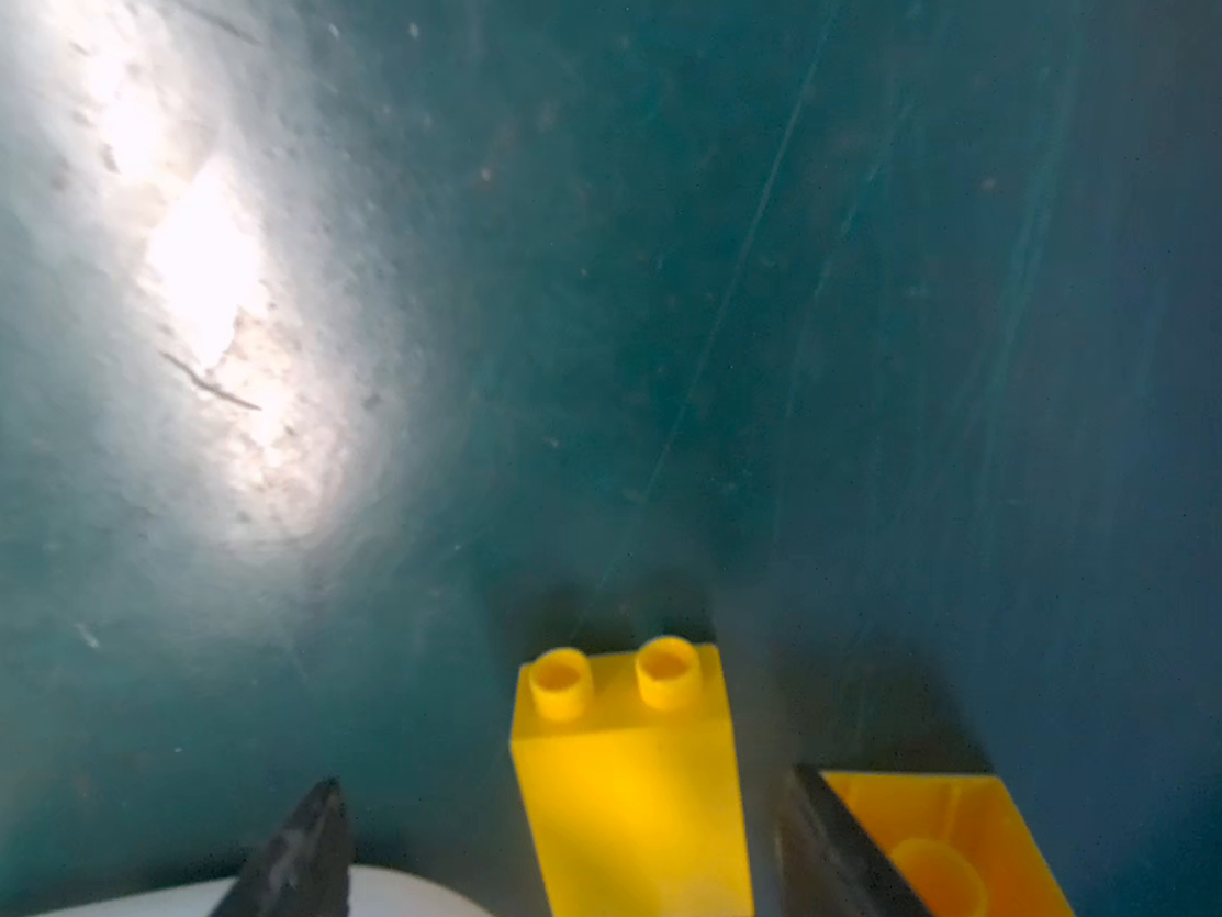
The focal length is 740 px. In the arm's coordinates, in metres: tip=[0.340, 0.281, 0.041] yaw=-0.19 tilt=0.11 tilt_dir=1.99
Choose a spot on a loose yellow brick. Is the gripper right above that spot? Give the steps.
Loose yellow brick: at (632, 815)
Going straight down, the gripper lands at: (545, 740)
Offset right in the image ≈ 0.013 m
Offset up in the image ≈ -0.013 m
Image right, in the arm's axes = (cos(yaw), sin(yaw)) = (cos(-0.19), sin(-0.19)) = (0.982, -0.189)
Image up, in the arm's axes = (-sin(yaw), cos(yaw)) = (0.189, 0.982)
Move = offset right * image right + offset up * image up = 0.013 * (0.982, -0.189) + (-0.013) * (0.189, 0.982) = (0.010, -0.015) m
Goal = tip + move = (0.340, 0.281) + (0.010, -0.015) = (0.350, 0.266) m
Distance to move = sqrt(0.010^2 + (-0.015)^2) = 0.018 m
Lined up (within 0.02 m)? 0.018 < 0.02, so yes
